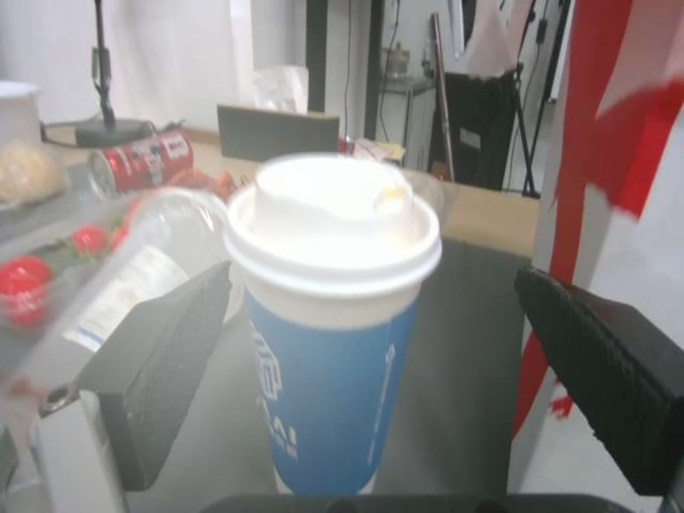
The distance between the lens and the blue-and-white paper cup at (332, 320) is 4.7 inches.
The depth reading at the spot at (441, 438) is 8.4 inches.
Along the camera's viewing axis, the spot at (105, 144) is 27.8 inches out.
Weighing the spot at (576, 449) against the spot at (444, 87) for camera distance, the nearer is the spot at (576, 449).
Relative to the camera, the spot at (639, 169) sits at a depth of 4.3 inches.
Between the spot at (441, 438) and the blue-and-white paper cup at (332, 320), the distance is 5.3 inches.
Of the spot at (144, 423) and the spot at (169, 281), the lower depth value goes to the spot at (144, 423).
